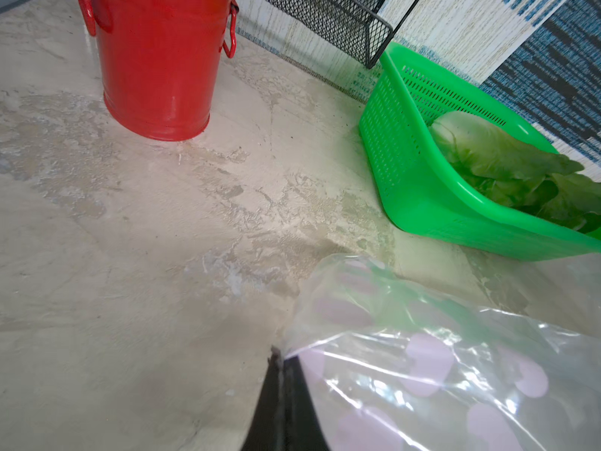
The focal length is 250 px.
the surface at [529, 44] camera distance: 39.6 cm
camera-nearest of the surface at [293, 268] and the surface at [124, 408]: the surface at [124, 408]
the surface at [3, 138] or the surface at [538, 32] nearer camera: the surface at [3, 138]
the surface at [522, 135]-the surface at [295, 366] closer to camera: the surface at [295, 366]
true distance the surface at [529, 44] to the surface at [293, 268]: 49.0 cm
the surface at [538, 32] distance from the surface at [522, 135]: 14.6 cm
